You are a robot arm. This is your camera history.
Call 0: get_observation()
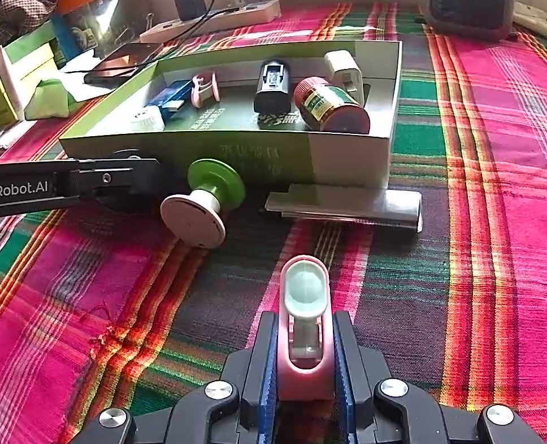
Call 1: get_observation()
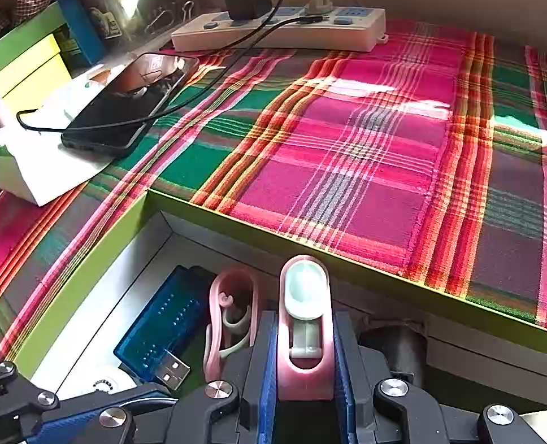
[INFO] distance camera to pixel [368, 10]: 31.4 cm
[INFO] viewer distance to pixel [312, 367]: 10.3 cm
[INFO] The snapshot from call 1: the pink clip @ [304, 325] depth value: 11.0 cm
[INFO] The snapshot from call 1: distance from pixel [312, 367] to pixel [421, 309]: 4.3 cm
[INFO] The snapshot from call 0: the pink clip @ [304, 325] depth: 10.8 cm
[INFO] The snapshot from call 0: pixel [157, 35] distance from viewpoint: 54.1 cm
